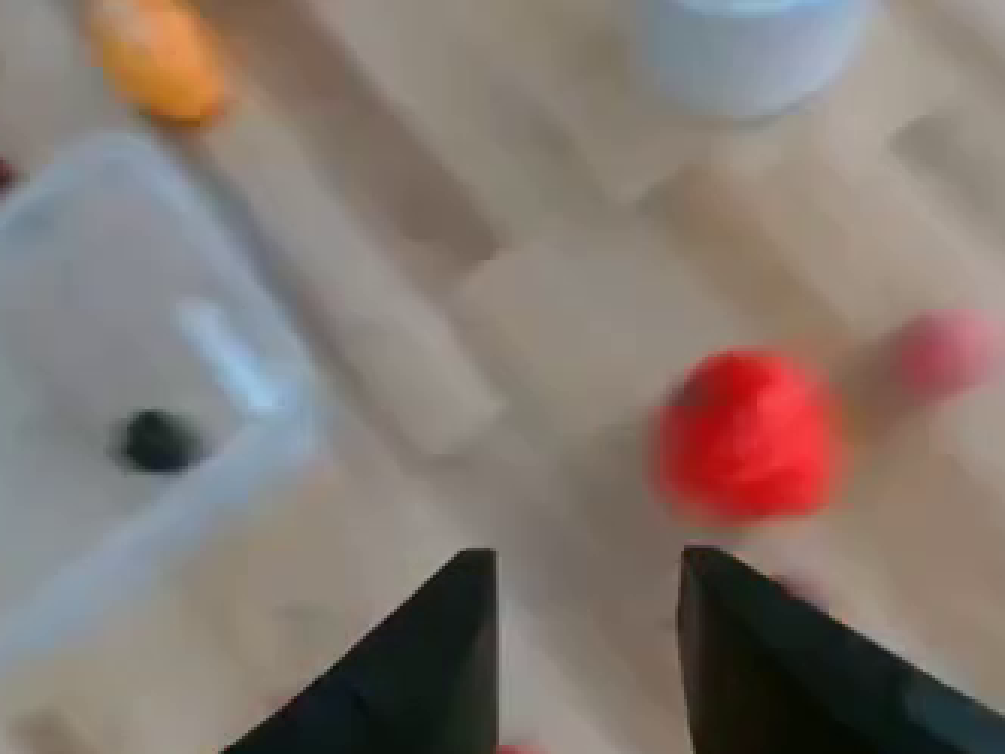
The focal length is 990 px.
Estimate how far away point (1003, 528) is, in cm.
34.4
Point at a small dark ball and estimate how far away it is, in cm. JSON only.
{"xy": [158, 434], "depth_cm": 37.1}
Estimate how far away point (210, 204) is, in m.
0.409
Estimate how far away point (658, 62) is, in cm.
37.4
